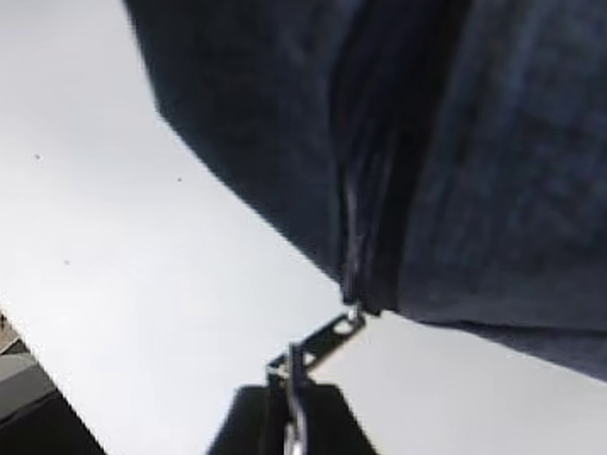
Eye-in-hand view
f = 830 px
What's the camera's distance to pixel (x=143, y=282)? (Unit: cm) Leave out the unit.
26.6
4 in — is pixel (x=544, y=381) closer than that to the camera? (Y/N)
N.
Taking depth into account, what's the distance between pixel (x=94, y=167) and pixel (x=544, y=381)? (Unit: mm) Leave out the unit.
156
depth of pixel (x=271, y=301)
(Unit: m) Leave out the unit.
0.258
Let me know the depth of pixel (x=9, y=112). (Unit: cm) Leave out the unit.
28.4
